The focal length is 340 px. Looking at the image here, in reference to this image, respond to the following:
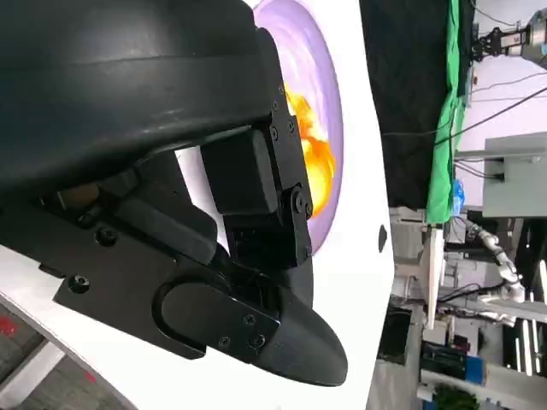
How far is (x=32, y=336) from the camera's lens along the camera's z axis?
67.8 cm
